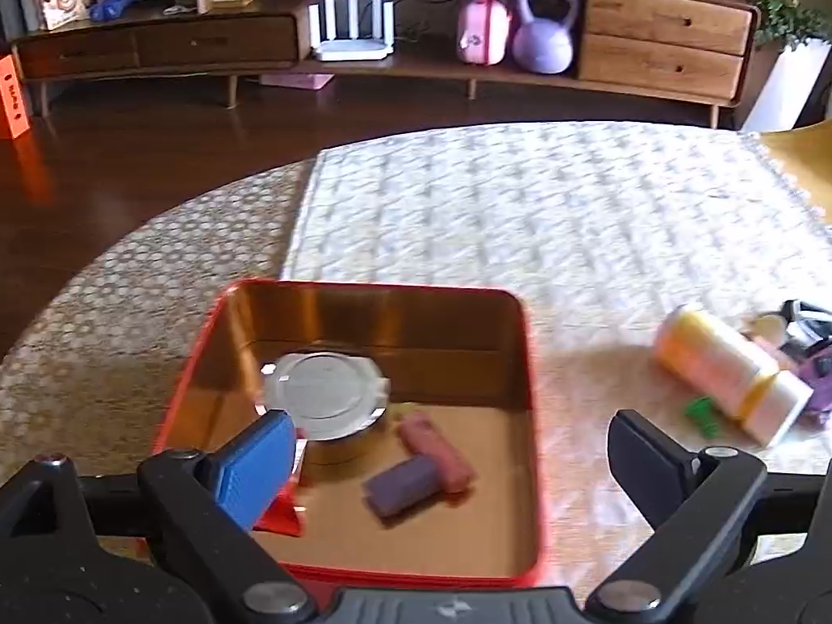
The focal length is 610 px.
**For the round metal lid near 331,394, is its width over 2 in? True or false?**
True.

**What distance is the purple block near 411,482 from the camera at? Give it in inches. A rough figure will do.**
12 in.

